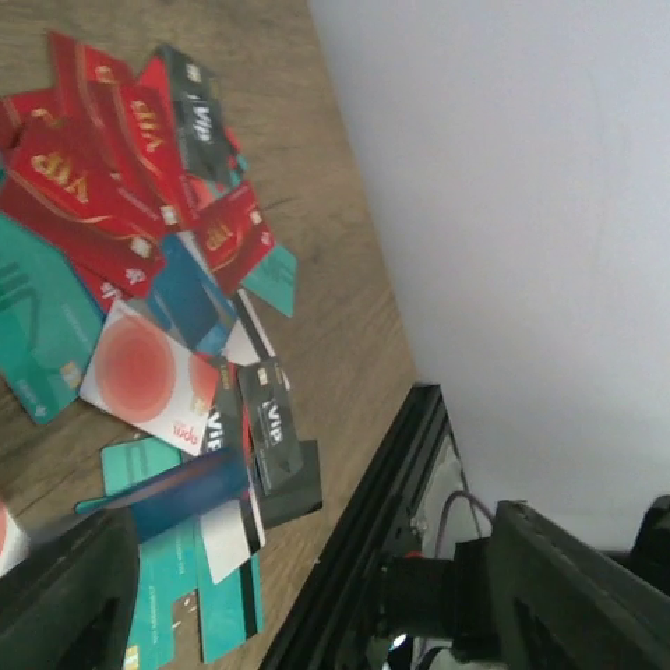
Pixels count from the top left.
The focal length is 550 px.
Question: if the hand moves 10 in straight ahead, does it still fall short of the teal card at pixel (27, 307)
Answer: No.

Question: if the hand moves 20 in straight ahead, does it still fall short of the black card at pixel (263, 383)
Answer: No.

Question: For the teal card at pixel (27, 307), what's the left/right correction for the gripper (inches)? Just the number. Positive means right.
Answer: -5

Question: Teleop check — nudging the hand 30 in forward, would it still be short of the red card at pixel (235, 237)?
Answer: No.

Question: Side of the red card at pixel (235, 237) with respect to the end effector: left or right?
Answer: left

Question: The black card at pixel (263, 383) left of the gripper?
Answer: Yes.

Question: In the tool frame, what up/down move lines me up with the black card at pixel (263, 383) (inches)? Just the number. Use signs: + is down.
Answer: 5

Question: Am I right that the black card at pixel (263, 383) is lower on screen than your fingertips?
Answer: No.

